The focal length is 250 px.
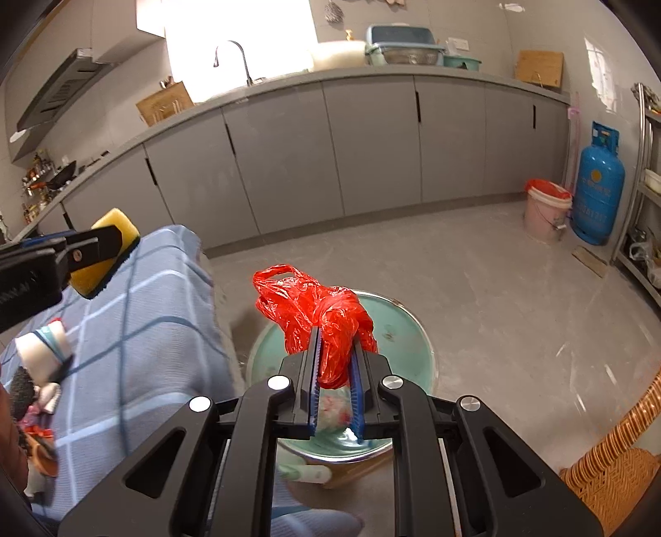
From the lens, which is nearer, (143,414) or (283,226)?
(143,414)

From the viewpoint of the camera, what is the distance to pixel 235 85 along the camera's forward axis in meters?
1.180

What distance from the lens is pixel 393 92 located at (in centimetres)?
87.8

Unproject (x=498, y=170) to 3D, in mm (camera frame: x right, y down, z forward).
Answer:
(950, -574, 1140)

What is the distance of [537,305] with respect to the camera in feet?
2.327

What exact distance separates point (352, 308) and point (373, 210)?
117.0cm

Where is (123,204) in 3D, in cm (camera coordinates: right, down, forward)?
(-110.5, -35.8, 98.4)

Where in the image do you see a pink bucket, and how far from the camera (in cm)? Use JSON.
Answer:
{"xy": [545, 215], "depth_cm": 86.2}

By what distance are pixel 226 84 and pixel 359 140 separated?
0.980 m

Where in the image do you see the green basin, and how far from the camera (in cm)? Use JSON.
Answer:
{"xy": [407, 330], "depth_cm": 31.3}

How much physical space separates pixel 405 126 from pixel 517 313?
0.902 metres

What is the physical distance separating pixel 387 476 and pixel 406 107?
130.0 centimetres

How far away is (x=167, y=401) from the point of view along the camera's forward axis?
0.489ft

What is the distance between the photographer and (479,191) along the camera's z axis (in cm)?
121.8

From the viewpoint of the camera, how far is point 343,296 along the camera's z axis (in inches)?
5.64

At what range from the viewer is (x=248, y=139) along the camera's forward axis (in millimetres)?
943

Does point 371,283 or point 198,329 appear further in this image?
point 371,283

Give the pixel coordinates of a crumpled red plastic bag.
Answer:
(320, 314)

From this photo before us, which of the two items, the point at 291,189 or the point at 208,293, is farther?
the point at 291,189

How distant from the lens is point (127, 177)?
0.906m
